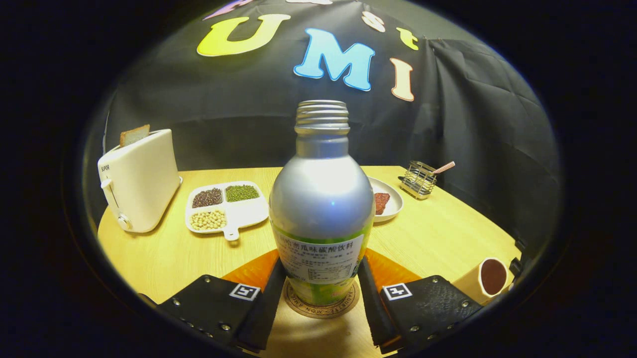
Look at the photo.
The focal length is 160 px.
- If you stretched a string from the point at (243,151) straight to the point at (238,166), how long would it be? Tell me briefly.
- The distance is about 5.6 centimeters.
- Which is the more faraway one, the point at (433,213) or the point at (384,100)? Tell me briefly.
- Probably the point at (384,100).
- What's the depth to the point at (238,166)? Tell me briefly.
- 48.1 centimeters.
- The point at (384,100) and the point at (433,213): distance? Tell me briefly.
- ~61.0 centimeters
